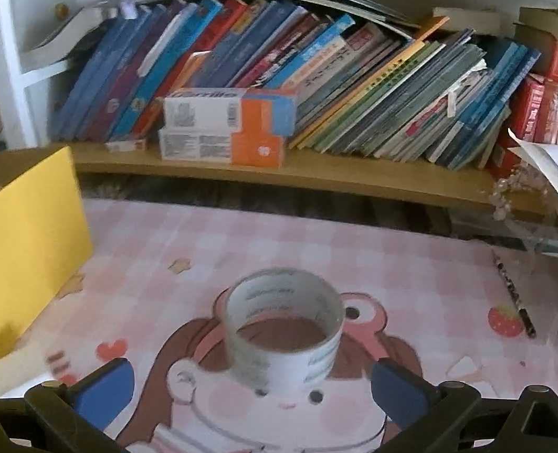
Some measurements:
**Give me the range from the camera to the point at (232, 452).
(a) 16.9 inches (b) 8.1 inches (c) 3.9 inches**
b

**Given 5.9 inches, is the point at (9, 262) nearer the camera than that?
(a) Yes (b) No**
b

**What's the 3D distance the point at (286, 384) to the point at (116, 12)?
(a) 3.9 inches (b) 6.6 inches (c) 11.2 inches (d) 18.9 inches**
d

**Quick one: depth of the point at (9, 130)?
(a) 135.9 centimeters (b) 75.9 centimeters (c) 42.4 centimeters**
c

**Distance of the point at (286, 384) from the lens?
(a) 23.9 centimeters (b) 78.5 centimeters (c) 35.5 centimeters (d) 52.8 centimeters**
a

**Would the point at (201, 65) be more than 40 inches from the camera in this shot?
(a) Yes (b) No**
b

